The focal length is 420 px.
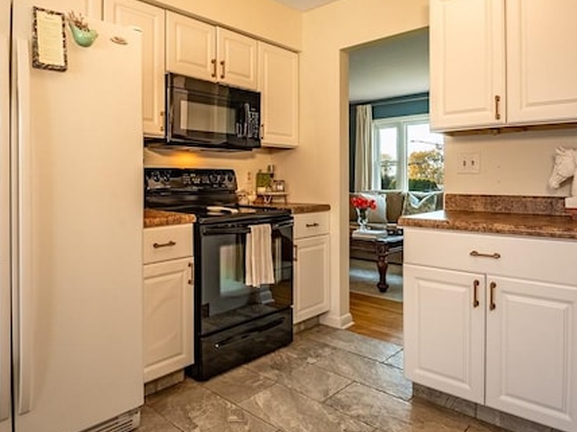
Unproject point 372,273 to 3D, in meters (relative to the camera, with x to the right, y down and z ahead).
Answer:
(0.98, 0.68, 5.04)

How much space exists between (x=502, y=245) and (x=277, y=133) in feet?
6.00

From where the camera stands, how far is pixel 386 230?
4816 mm

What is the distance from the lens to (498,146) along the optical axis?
2.44 meters

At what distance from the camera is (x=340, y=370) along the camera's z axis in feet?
8.05

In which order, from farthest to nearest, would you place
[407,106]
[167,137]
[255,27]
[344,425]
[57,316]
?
[407,106], [255,27], [167,137], [344,425], [57,316]

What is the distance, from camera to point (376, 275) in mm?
4953

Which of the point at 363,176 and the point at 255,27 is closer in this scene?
the point at 255,27

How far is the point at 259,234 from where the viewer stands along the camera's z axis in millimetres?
2494

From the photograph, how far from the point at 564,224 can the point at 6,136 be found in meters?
2.20

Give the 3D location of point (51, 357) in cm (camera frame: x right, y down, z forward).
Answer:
(-88, 52, 151)

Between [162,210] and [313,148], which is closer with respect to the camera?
[162,210]

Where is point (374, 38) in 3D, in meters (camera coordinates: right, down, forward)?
(0.58, -1.22, 2.91)

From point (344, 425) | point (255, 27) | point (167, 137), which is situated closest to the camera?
point (344, 425)

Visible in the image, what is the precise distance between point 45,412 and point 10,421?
115 millimetres

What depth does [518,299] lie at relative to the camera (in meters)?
1.80

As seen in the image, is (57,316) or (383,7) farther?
(383,7)

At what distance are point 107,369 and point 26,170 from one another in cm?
85

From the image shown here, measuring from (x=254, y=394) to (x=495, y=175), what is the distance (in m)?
1.79

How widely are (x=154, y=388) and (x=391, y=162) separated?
18.1 feet

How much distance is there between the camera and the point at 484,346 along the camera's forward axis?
6.18 ft

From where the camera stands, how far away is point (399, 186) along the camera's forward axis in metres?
6.73

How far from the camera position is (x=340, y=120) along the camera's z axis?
124 inches
